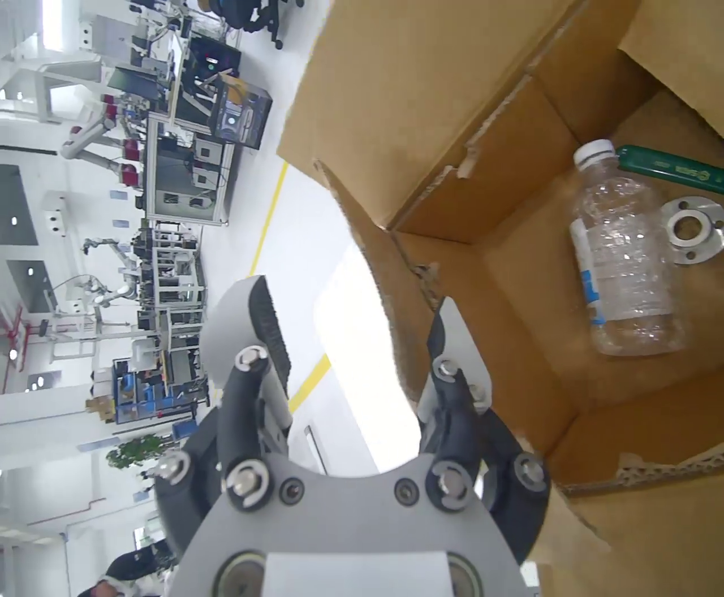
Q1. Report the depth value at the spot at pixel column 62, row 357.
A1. The spot at pixel column 62, row 357 sits about 4.20 m away.

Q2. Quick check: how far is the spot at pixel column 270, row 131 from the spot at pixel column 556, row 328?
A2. I get 2.69 m.

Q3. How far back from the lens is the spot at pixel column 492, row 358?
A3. Estimated at 0.24 m.

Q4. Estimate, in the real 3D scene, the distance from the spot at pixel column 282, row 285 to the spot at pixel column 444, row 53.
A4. Roughly 2.16 m in a straight line.

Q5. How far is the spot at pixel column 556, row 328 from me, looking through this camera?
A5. 0.29 m.

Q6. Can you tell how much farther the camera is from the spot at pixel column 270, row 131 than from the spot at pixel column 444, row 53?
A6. The spot at pixel column 270, row 131 is 2.14 m farther back.

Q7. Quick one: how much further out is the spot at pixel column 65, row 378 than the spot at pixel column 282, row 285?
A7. I'd say 2.84 m.

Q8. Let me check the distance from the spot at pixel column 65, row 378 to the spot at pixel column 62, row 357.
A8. That's roughly 1.43 m.

